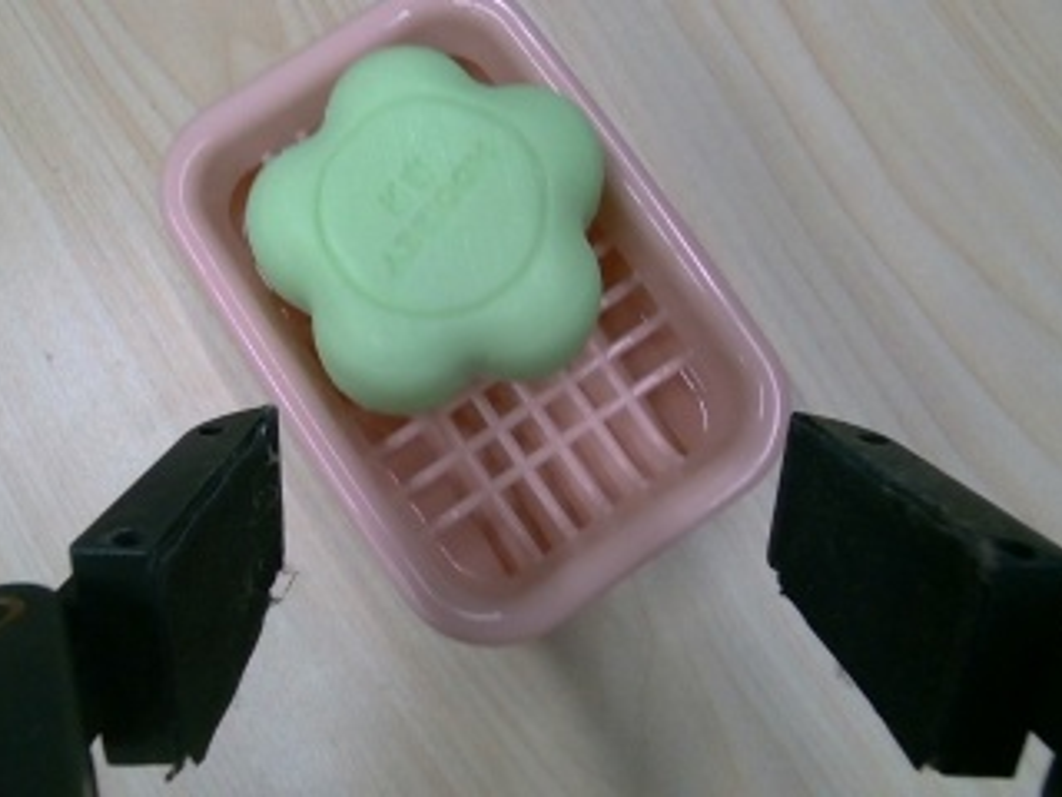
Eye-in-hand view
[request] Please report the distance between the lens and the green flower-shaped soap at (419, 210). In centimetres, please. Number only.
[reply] 12.0
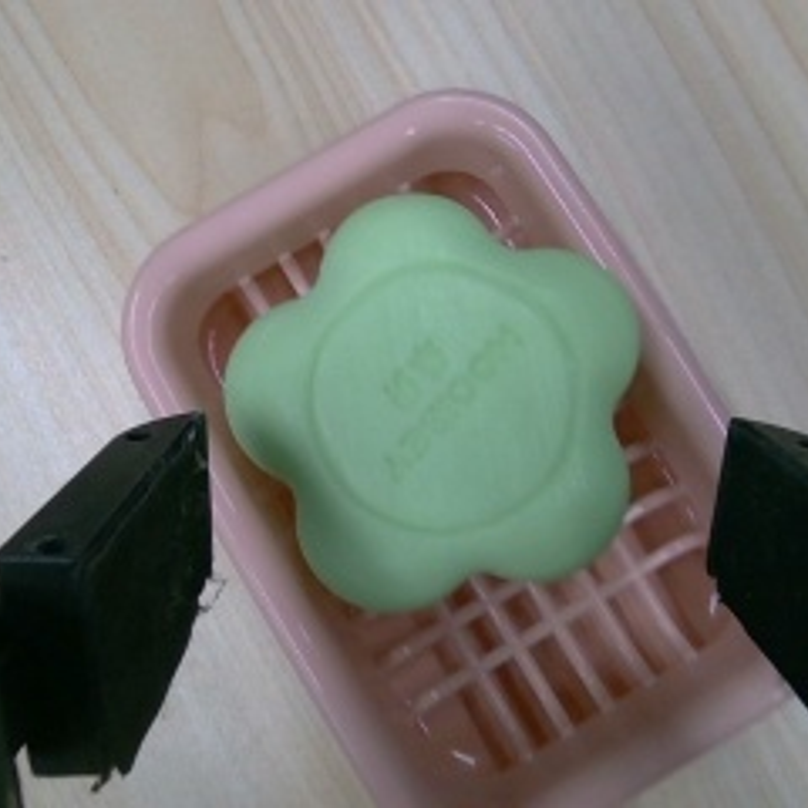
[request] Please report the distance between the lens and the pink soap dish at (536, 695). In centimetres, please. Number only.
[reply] 14.0
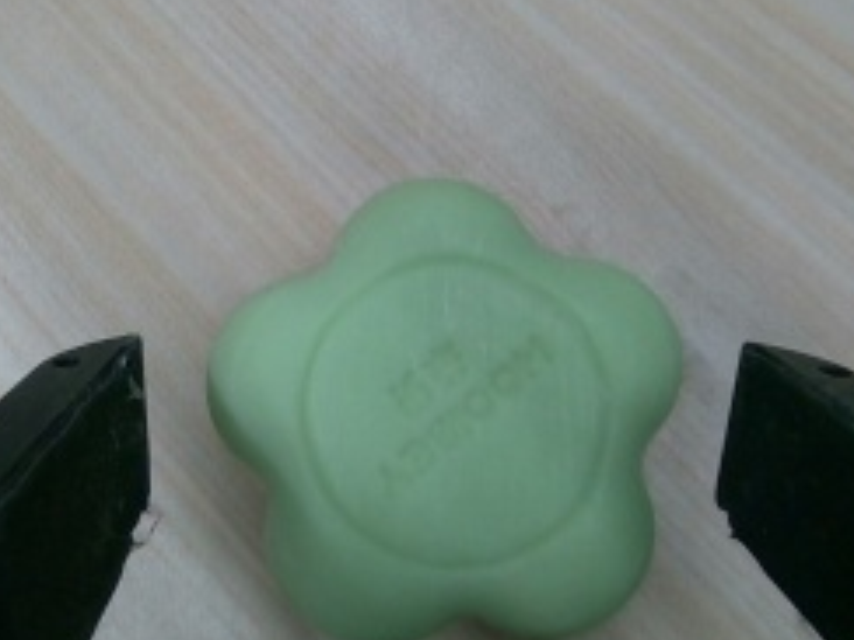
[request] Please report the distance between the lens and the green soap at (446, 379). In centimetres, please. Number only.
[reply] 9.7
